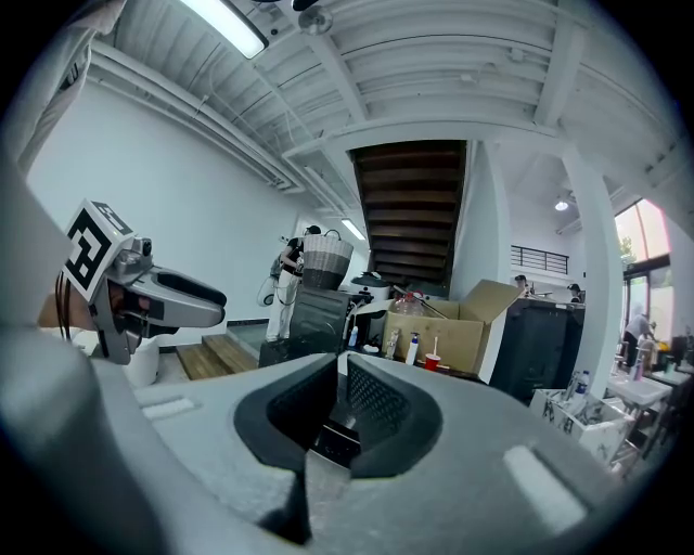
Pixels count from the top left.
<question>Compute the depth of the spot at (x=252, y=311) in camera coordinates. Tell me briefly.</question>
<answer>2.29 metres.</answer>
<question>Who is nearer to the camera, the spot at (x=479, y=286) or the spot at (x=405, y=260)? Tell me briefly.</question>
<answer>Looks like the spot at (x=479, y=286).</answer>
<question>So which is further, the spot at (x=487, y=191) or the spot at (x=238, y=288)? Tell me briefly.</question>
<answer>The spot at (x=238, y=288) is further away.</answer>
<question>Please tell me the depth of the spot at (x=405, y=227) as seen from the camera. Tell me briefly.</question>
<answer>Around 2.26 metres.</answer>
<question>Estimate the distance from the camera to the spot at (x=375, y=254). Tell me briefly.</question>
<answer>The camera is 2.83 metres from the spot at (x=375, y=254).</answer>
